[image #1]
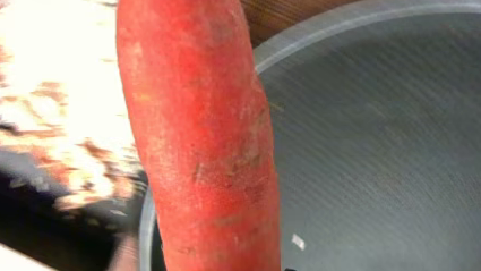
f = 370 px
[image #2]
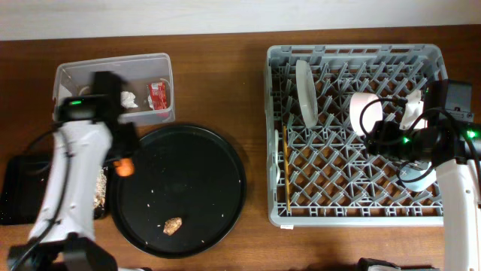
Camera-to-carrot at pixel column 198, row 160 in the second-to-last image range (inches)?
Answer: About 3 inches.
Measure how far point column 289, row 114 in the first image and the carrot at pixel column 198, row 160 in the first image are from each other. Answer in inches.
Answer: About 7 inches.
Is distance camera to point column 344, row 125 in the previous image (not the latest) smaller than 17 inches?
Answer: Yes.
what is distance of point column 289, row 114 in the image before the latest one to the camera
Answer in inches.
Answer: About 9 inches.
